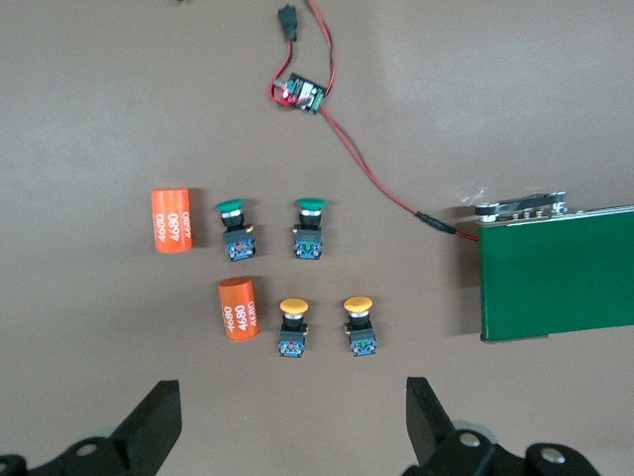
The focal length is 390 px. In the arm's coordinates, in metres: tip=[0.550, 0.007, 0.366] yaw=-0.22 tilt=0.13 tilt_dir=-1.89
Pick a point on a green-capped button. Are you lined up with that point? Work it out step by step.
Green-capped button: at (309, 203)
Where the gripper would land: (315, 232)
Gap right in the image ≈ -0.007 m
Gap up in the image ≈ 0.037 m
Image right, in the arm's axes = (cos(yaw), sin(yaw)) = (cos(-0.22), sin(-0.22)) = (0.976, -0.218)
Image up, in the arm's axes = (-sin(yaw), cos(yaw)) = (0.218, 0.976)
Move = gap right × image right + gap up × image up = -0.007 × (0.976, -0.218) + 0.037 × (0.218, 0.976) = (0.001, 0.038) m
Goal = tip + move = (0.550, 0.007) + (0.001, 0.038) = (0.551, 0.045) m
Distance to move = √(0.001² + 0.038²) = 0.038 m
Lined up (within 0.02 m)? 0.038 ≥ 0.02, so no
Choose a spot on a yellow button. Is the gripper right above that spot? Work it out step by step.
Yellow button: at (293, 306)
Where the gripper would land: (315, 232)
Gap right in the image ≈ -0.033 m
Gap up in the image ≈ -0.105 m
Image right, in the arm's axes = (cos(yaw), sin(yaw)) = (cos(-0.22), sin(-0.22)) = (0.976, -0.218)
Image up, in the arm's axes = (-sin(yaw), cos(yaw)) = (0.218, 0.976)
Move = gap right × image right + gap up × image up = -0.033 × (0.976, -0.218) + (-0.105) × (0.218, 0.976) = (-0.055, -0.095) m
Goal = tip + move = (0.550, 0.007) + (-0.055, -0.095) = (0.495, -0.088) m
Distance to move = √((-0.055)² + (-0.095)²) = 0.110 m
Lined up (within 0.02 m)? 0.110 ≥ 0.02, so no
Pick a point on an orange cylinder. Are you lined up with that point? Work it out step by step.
Orange cylinder: at (170, 202)
Where the gripper would land: (315, 232)
Gap right in the image ≈ -0.182 m
Gap up in the image ≈ 0.043 m
Image right, in the arm's axes = (cos(yaw), sin(yaw)) = (cos(-0.22), sin(-0.22)) = (0.976, -0.218)
Image up, in the arm's axes = (-sin(yaw), cos(yaw)) = (0.218, 0.976)
Move = gap right × image right + gap up × image up = -0.182 × (0.976, -0.218) + 0.043 × (0.218, 0.976) = (-0.168, 0.082) m
Goal = tip + move = (0.550, 0.007) + (-0.168, 0.082) = (0.382, 0.089) m
Distance to move = √((-0.168)² + 0.082²) = 0.187 m
Lined up (within 0.02 m)? 0.187 ≥ 0.02, so no
